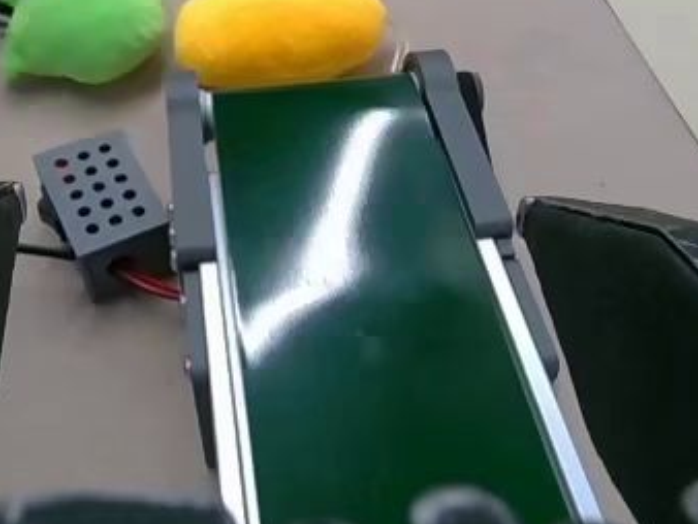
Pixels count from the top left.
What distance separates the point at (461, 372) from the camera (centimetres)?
24.6 cm.
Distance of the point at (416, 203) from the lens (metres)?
0.284 m.
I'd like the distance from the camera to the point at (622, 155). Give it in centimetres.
38.7 cm.
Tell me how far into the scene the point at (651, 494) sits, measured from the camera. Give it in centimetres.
8.7 cm.
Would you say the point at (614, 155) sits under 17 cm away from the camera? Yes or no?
No.
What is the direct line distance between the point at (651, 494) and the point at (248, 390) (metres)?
0.158 m.
